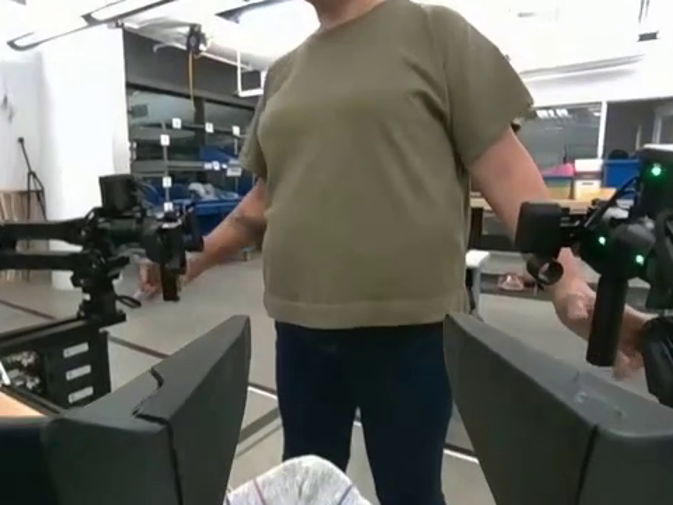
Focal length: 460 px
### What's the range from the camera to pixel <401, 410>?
78.5 cm

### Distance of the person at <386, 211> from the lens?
71.1 cm

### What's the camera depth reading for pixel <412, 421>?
79.0 cm

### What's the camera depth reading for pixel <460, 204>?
74.8 cm

